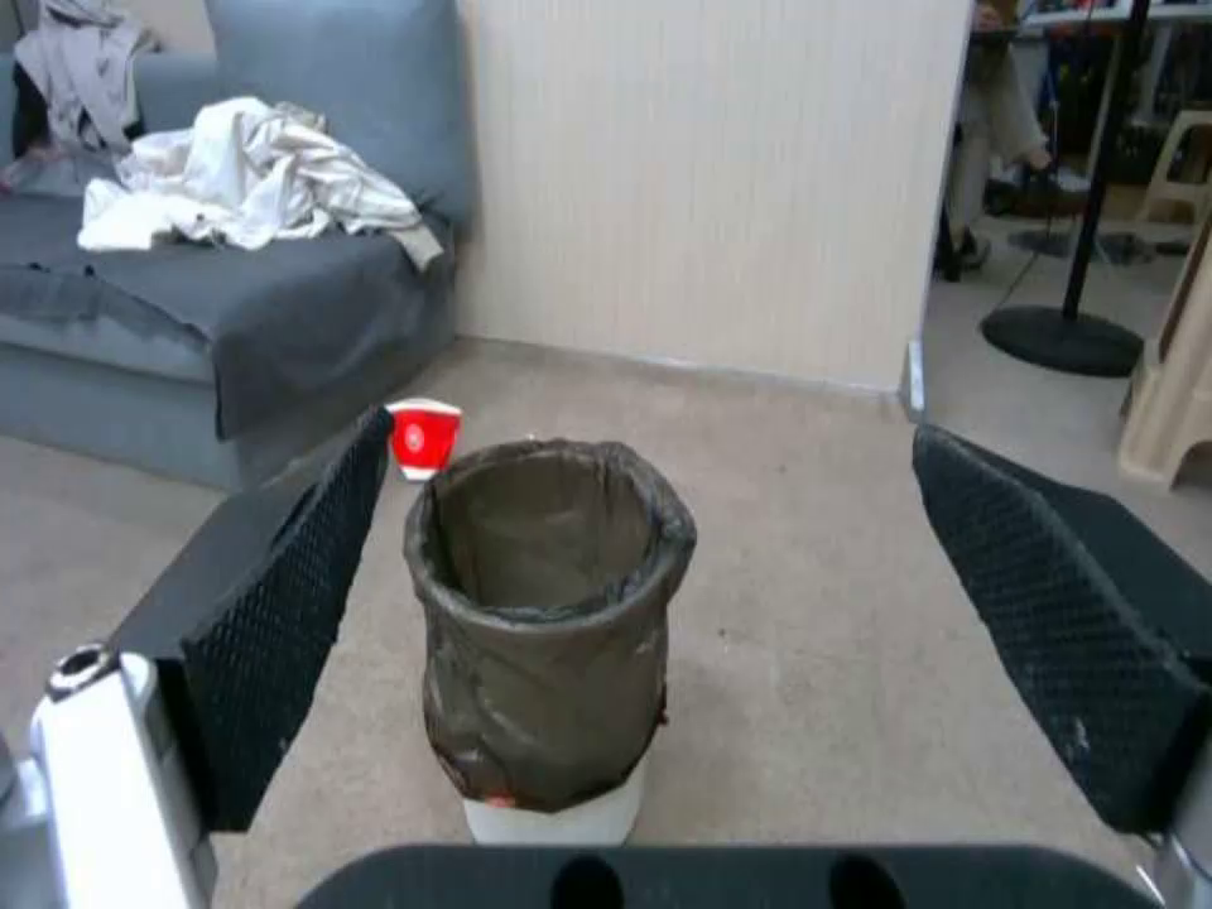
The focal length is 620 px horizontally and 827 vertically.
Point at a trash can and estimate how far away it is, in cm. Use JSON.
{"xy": [549, 551], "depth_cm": 70.6}
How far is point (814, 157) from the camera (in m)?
1.410
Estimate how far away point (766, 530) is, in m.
1.075
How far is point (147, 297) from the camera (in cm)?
100.3
